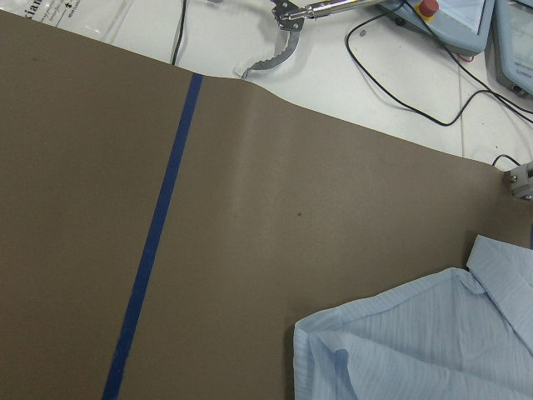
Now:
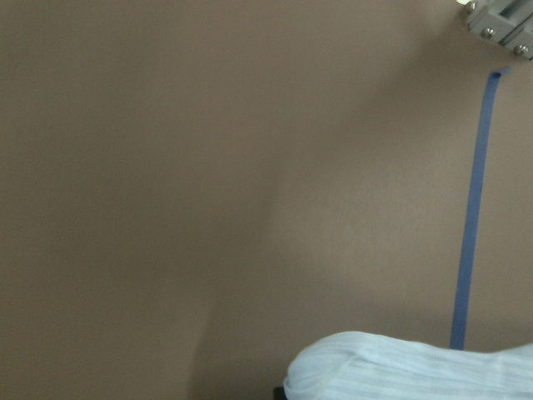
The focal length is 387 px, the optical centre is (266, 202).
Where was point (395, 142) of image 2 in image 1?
[488, 299]
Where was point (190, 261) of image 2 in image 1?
out of view
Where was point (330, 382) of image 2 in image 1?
out of view
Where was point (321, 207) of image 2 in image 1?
[458, 365]
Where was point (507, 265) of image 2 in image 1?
out of view
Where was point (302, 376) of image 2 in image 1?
out of view
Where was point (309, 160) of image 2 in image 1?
[441, 330]
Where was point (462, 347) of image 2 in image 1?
out of view
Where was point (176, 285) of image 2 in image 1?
out of view
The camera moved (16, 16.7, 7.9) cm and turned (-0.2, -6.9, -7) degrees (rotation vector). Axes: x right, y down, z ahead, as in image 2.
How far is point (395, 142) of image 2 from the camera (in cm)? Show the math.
Same point in image 1: (488, 299)
Lens distortion: small
Corrected for the turn = (488, 299) rotated by (0.2, 6.9, 7) degrees = (539, 337)
Disparity in y = 337 − 142 = 195 px
Pixels from centre = 337 − 202 = 135 px
Depth = (focal length × move down − pixels from centre × move ahead) / disparity = (387 × 16.7 − 135 × 7.9) / 195 = (6462.9 − 1066.5) / 195 = 5396.4 / 195 = 27.7 cm
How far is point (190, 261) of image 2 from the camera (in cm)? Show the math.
Same point in image 1: out of view, so can't triangulate
Depth by eye ≈ 22.2 cm
